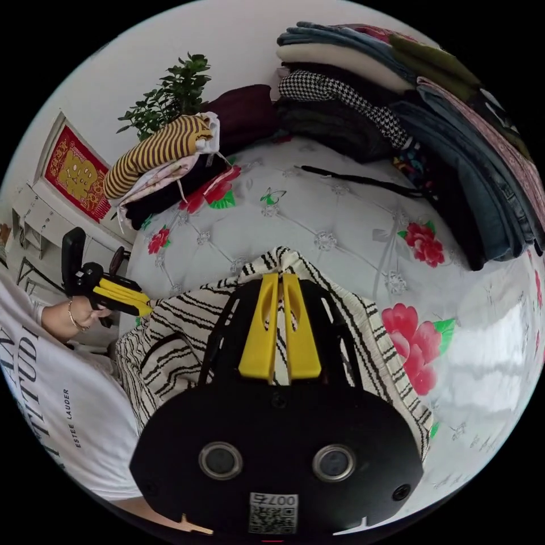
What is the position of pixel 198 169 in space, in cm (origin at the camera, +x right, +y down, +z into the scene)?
(-23.5, -33.8, 40.0)

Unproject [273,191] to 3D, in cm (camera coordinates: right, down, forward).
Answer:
(-0.2, -21.4, 36.2)

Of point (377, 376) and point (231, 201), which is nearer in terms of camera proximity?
point (377, 376)

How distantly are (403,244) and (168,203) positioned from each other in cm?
70.4

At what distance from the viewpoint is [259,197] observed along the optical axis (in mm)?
365

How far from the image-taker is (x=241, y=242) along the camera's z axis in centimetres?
32.5

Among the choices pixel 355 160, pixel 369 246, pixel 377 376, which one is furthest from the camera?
pixel 355 160

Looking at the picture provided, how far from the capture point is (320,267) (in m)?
0.26

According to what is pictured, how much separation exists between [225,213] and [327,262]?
27.9 centimetres

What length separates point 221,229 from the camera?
35.8 cm

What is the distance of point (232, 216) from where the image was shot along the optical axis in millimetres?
364

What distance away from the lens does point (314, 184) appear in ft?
1.11

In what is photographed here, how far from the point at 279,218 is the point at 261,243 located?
0.07 metres

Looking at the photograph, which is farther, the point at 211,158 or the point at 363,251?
the point at 211,158

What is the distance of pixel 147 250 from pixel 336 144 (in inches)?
26.92

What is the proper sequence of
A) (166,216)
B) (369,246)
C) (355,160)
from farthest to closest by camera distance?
1. (166,216)
2. (355,160)
3. (369,246)

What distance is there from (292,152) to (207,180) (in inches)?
11.75

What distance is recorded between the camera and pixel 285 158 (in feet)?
1.35

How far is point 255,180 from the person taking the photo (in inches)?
15.71

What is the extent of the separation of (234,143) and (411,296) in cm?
66.7

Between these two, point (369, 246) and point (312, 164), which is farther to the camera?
point (312, 164)

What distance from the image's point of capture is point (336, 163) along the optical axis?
1.155 feet

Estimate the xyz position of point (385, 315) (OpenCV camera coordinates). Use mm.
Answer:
(169, 57, 205)
